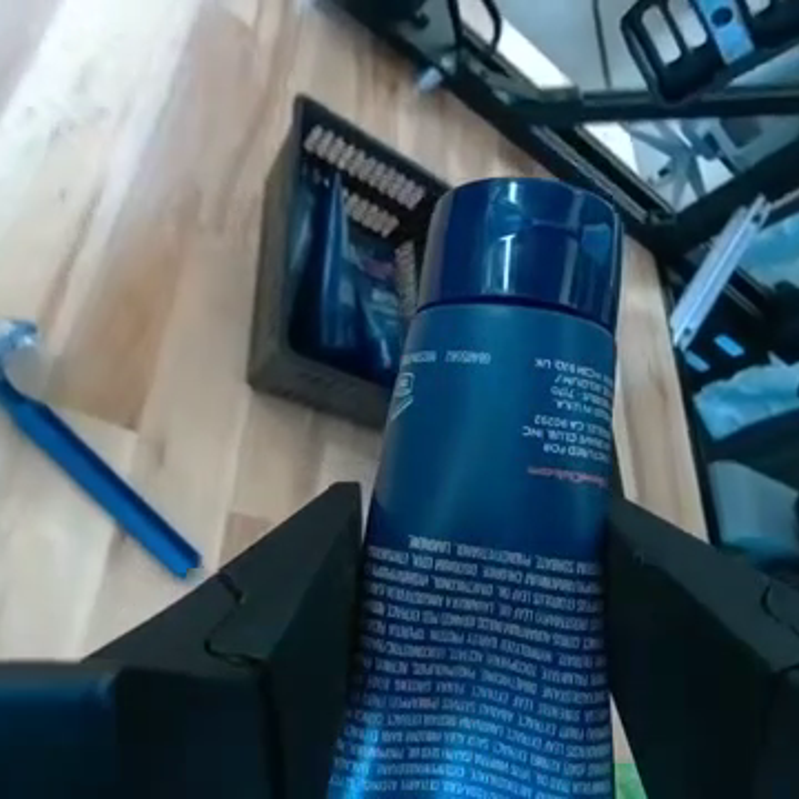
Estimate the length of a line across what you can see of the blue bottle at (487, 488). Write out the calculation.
Real span ≈ 3.1 cm
Edges: (373, 487), (608, 490)
Span in pixels = √((608 - 373)² + (490 - 487)²) = 235 px
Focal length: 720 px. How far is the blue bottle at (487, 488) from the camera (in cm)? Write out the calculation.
Distance from the camera = focal length × real span / span in pixels = 720 × 3.1 / 235 = 9.5 cm
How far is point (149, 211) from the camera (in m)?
0.338
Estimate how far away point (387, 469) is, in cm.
9.7
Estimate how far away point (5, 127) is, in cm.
30.5
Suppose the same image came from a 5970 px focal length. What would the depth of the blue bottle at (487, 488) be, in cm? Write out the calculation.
Distance from the camera = focal length × real span / span in pixels = 5970 × 3.1 / 235 = 78.8 cm
